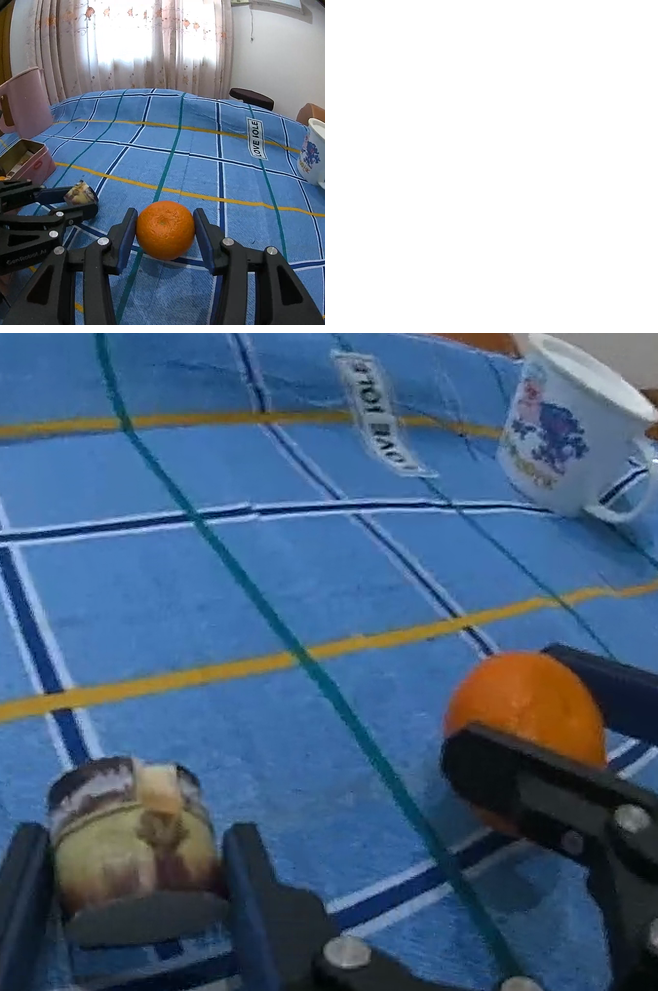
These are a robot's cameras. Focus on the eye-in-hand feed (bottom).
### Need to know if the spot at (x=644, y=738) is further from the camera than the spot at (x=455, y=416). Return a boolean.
False

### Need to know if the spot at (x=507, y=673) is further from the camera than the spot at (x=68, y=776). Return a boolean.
True

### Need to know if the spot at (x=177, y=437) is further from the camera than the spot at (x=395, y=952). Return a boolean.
True

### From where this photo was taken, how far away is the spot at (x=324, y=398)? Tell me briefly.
In this image, the depth of the spot at (x=324, y=398) is roughly 321mm.

